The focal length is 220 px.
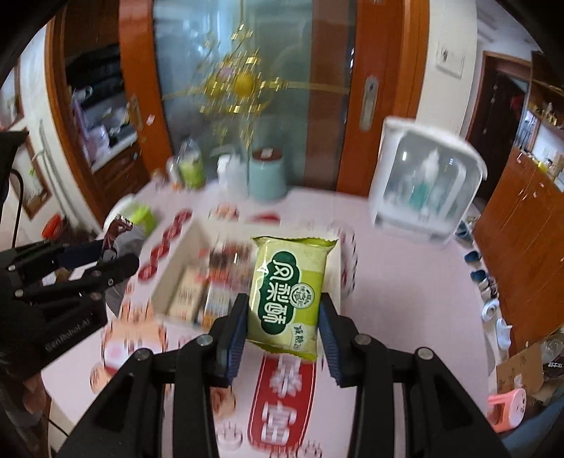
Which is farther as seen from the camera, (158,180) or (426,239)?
(158,180)

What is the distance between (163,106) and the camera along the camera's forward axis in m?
0.550

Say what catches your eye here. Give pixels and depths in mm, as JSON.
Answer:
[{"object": "shallow white box", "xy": [176, 268], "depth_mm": 392}, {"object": "table", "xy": [405, 288], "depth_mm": 430}, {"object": "yellow-green snack packet", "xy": [289, 285], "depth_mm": 110}]

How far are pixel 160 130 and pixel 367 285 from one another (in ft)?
2.670

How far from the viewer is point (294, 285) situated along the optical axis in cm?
11.0

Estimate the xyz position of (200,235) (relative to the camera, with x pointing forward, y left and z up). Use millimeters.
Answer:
(475, 190, 17)

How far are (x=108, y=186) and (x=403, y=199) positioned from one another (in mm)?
1670

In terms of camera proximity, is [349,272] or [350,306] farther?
[349,272]

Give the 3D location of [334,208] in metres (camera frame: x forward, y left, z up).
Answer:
(0.615, -0.153, 0.102)

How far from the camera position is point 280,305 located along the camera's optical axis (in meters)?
0.107

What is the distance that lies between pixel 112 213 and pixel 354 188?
2.393ft

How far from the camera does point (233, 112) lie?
0.563m

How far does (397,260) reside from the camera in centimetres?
48.4

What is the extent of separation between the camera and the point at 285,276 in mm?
111

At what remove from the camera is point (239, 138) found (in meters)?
0.628

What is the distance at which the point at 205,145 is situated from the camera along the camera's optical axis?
0.671 metres

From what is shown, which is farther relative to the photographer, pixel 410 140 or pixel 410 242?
pixel 410 242

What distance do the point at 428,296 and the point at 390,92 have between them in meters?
0.526
